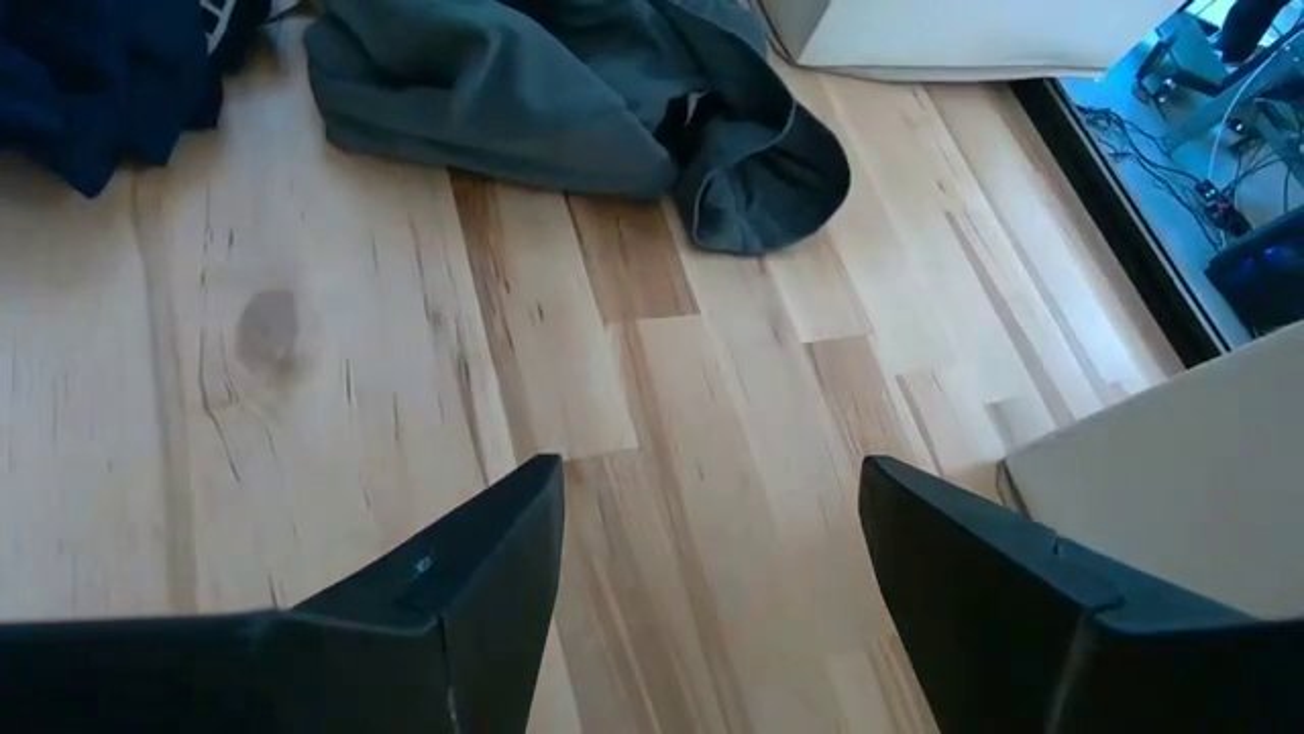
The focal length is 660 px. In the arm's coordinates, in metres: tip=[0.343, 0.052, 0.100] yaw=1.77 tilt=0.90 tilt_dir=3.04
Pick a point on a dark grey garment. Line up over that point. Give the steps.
Dark grey garment: at (549, 92)
Going straight down, the gripper lands at: (575, 592)
Error right in the picture ≈ -0.031 m
Error up in the picture ≈ 0.169 m
Picture right, in the arm's axes = (cos(yaw), sin(yaw)) = (cos(1.77), sin(1.77)) = (-0.198, 0.980)
Picture up, in the arm's axes = (-sin(yaw), cos(yaw)) = (-0.980, -0.198)
Move = error right * picture right + error up * picture up = -0.031 * (-0.198, 0.980) + 0.169 * (-0.980, -0.198) = (-0.159, -0.064) m
New position = tip + move = (0.343, 0.052) + (-0.159, -0.064) = (0.184, -0.012) m
Distance to move = sqrt((-0.159)^2 + (-0.064)^2) = 0.171 m
Lined up before the move (within 0.02 m)? 0.171 >= 0.02, so no
